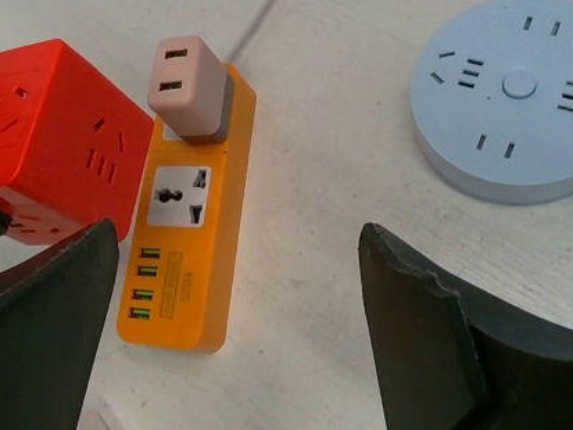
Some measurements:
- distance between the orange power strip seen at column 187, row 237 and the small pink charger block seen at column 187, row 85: 8 centimeters.
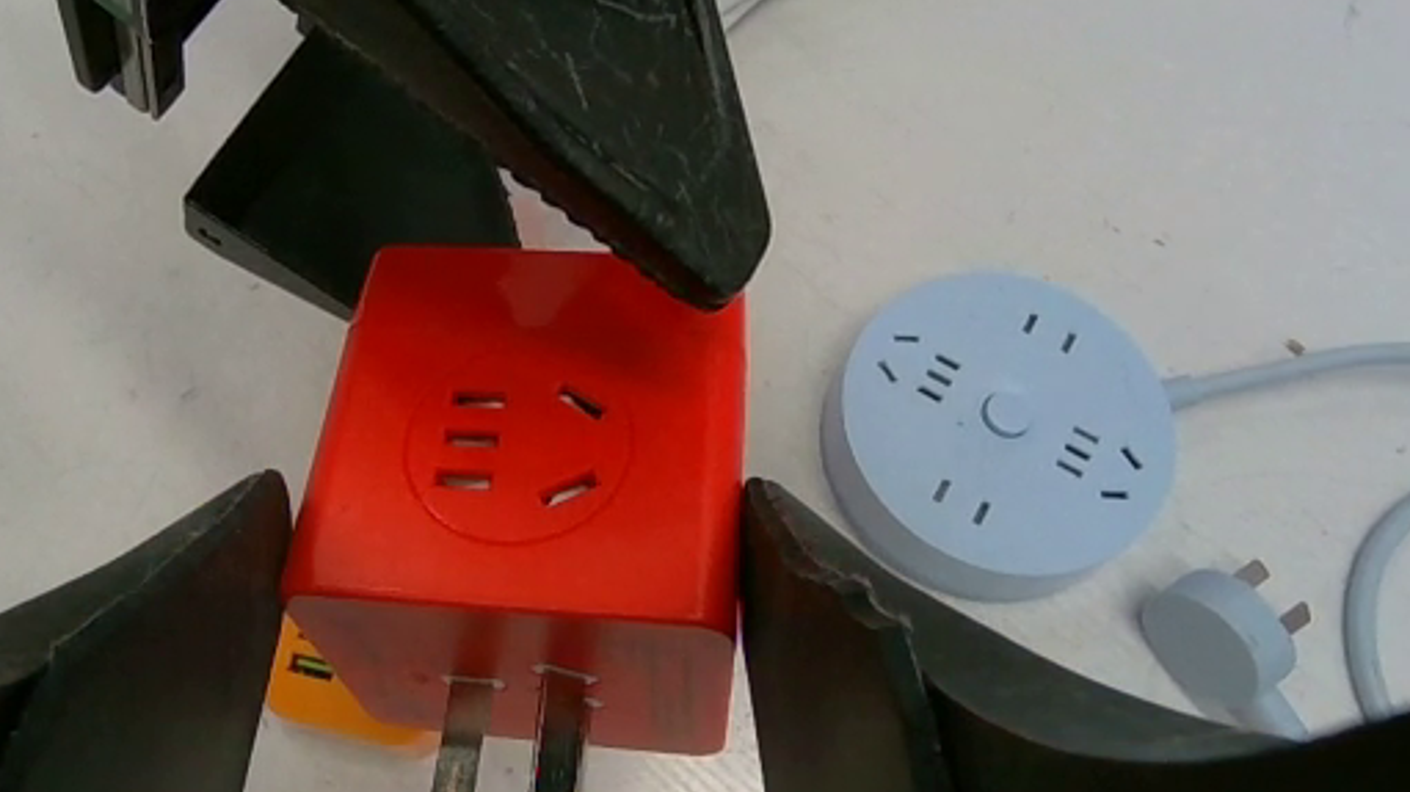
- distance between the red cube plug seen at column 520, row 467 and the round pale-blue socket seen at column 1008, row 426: 23 centimeters.
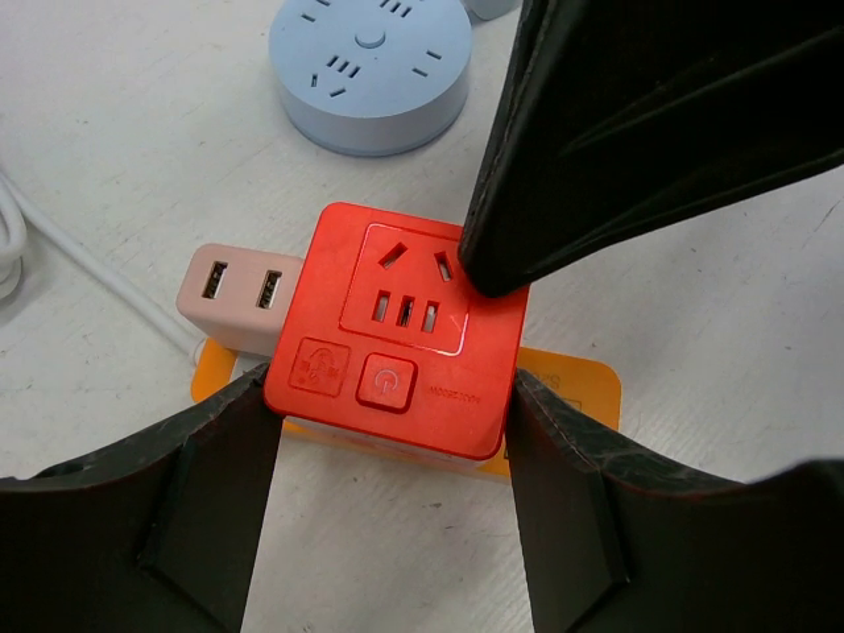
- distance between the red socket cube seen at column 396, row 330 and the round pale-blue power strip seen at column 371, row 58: 18 centimeters.
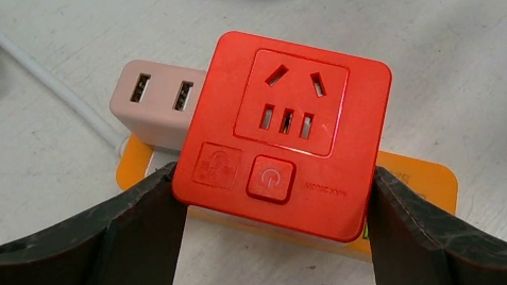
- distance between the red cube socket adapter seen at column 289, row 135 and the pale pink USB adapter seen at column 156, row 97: 6 centimeters.
